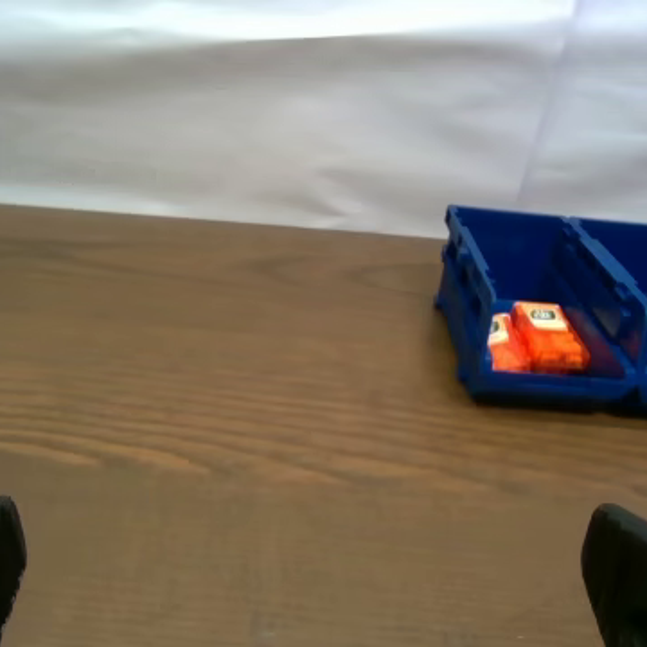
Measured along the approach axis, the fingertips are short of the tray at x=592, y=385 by 9.9 inches.
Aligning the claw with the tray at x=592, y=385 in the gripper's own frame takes 6.8 inches to the right and 4.8 inches down.
